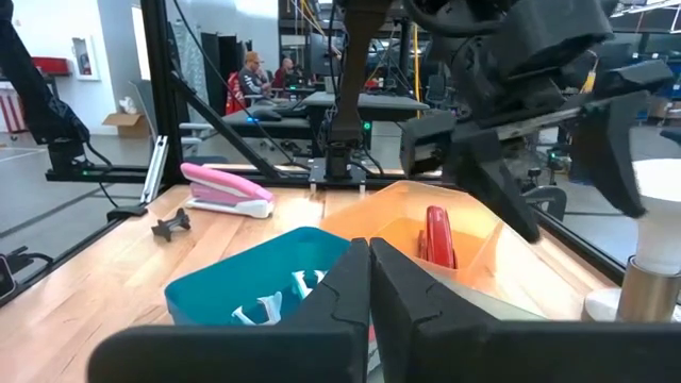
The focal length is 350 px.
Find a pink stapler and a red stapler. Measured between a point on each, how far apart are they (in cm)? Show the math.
Pink stapler: at (226, 193), depth ≈ 60.7 cm
Red stapler: at (436, 248), depth ≈ 43.2 cm
Offset across the image ≈ 32.8 cm
Depth offset = 60.7 - 43.2 = 17.5 cm
Total distance = sqrt(offset across the image^2 + depth offset^2) = sqrt(32.8^2 + 17.5^2) = 37.2 cm
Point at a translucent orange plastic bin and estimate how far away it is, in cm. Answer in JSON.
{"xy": [386, 216], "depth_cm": 58.7}
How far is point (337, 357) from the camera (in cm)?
3.5
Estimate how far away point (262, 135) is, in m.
1.19
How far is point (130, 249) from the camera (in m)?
0.49
